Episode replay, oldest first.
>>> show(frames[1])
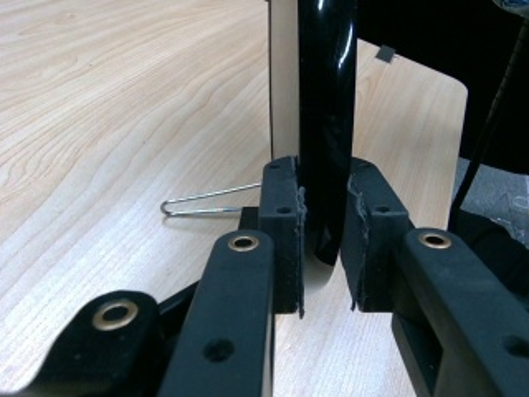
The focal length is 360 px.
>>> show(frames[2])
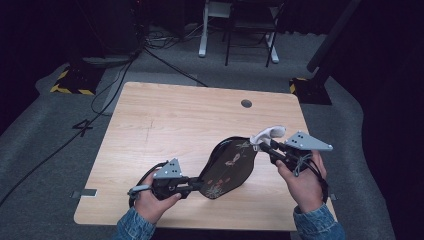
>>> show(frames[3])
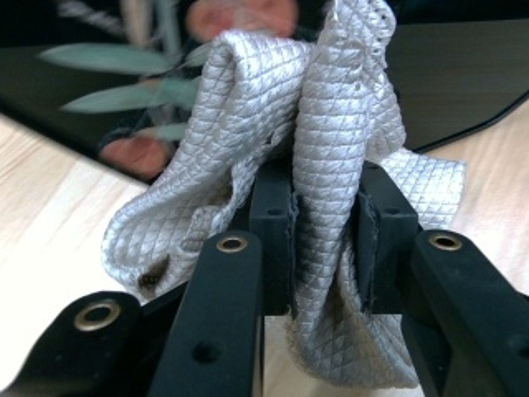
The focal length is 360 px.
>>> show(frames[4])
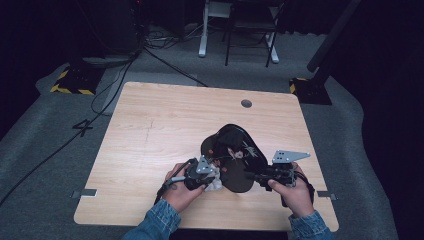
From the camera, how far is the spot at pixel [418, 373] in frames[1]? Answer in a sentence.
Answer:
The spot at pixel [418, 373] in frames[1] appears at a camera distance of 6.6 cm.
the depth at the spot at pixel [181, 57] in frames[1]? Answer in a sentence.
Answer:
The estimated depth of the spot at pixel [181, 57] in frames[1] from the camera is 36.7 cm.
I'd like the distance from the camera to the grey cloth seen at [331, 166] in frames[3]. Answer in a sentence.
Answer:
The grey cloth seen at [331, 166] in frames[3] has a depth from the camera of 8.5 cm.
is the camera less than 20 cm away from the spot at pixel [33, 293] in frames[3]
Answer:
yes
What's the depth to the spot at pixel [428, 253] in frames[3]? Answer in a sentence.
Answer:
Measured from the camera, the spot at pixel [428, 253] in frames[3] is 6.7 cm away.
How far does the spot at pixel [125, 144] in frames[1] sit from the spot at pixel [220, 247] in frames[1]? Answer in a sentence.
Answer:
The actual distance between the spot at pixel [220, 247] in frames[1] and the spot at pixel [125, 144] in frames[1] is close to 22.2 cm.
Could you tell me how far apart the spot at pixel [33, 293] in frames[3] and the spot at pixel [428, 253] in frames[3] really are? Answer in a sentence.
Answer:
The distance separating the spot at pixel [33, 293] in frames[3] and the spot at pixel [428, 253] in frames[3] is roughly 12.3 cm.
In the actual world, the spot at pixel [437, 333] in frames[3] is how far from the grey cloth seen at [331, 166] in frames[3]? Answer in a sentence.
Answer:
The straight-line distance between the spot at pixel [437, 333] in frames[3] and the grey cloth seen at [331, 166] in frames[3] is 4.2 cm.
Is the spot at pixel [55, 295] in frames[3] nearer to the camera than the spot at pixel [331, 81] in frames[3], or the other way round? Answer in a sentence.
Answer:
Measured from the camera, the closer of the spot at pixel [331, 81] in frames[3] and the spot at pixel [55, 295] in frames[3] is the spot at pixel [331, 81] in frames[3].
